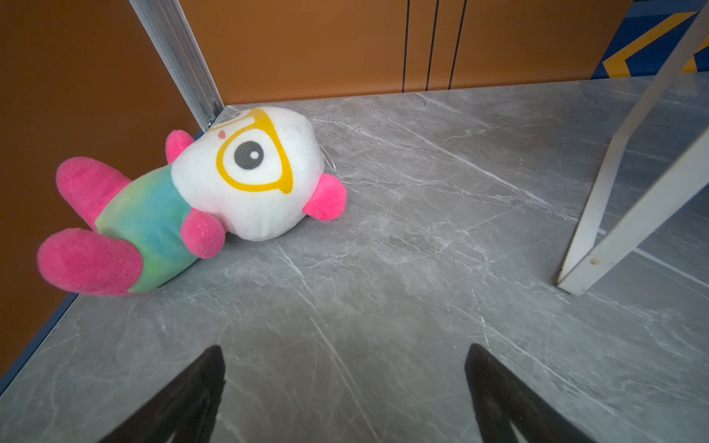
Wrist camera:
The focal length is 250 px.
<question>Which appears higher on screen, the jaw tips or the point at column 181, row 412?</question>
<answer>The jaw tips are higher in the camera image.</answer>
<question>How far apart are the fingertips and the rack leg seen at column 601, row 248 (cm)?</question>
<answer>I estimate 14.7cm.</answer>
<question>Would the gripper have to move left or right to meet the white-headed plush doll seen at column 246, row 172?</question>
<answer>From what I can see, left.</answer>
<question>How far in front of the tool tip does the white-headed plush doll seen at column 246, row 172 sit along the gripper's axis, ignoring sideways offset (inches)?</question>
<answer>That'd be 4.0in.</answer>
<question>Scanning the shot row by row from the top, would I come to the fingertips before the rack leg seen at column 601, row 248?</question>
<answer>No.</answer>
